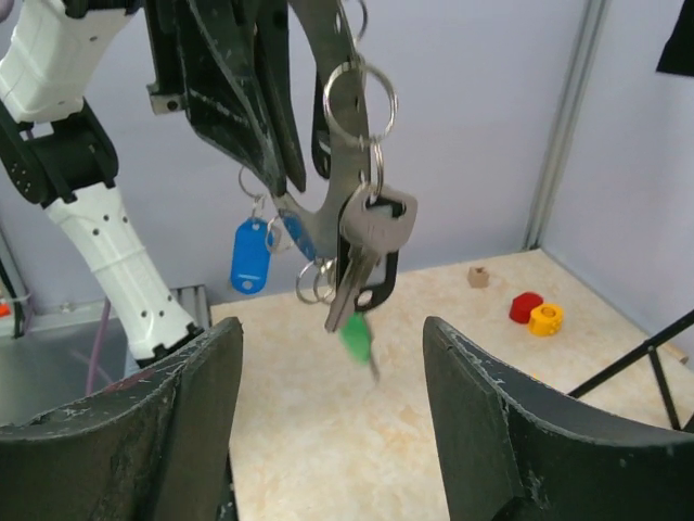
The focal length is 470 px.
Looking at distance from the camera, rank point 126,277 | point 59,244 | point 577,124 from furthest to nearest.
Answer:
point 577,124
point 59,244
point 126,277

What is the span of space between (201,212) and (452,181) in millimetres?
483

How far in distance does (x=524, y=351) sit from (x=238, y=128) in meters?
0.66

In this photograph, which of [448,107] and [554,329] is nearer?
[554,329]

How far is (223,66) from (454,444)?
0.19 m

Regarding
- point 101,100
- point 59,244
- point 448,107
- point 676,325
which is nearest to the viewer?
point 676,325

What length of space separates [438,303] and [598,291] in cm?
33.4

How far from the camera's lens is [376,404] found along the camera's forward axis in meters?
0.66

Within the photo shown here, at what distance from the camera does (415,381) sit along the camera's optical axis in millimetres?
699

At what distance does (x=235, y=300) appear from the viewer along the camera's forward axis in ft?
2.97

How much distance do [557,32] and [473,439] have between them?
93.0 cm

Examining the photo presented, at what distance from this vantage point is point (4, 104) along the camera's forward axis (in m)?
0.44

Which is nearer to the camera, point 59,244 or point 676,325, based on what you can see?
point 676,325

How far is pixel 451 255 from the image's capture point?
3.396 ft

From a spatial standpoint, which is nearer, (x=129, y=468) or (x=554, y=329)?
(x=129, y=468)

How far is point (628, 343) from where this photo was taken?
778mm

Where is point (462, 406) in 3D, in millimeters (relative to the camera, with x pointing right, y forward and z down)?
(25, 102, 32)

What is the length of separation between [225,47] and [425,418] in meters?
0.56

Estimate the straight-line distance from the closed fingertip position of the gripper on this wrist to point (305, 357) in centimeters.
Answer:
60.3

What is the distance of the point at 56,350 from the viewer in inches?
28.71

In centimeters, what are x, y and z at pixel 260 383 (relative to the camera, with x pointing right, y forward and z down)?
(-12.7, 68.7, 18.1)

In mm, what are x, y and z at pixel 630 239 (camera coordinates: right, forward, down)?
(511, 840, -38)

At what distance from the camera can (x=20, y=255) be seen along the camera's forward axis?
742mm

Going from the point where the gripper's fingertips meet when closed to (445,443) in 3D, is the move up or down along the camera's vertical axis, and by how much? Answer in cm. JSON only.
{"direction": "down", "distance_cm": 2.4}

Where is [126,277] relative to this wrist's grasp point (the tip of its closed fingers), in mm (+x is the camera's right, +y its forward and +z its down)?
(-233, 354, -3)

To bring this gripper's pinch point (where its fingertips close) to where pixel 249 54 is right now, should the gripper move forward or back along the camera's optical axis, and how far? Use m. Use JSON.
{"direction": "forward", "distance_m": 0.065}

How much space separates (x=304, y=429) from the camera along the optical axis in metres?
0.62
